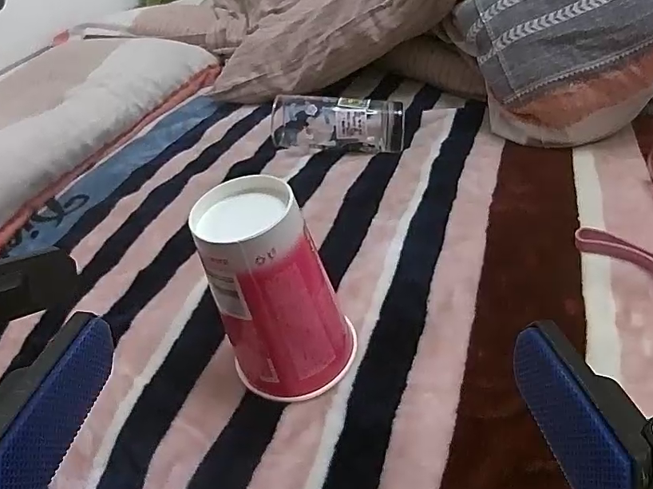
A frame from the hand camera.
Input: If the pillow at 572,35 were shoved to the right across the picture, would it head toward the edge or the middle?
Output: the edge
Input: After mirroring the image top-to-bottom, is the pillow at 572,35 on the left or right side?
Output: right
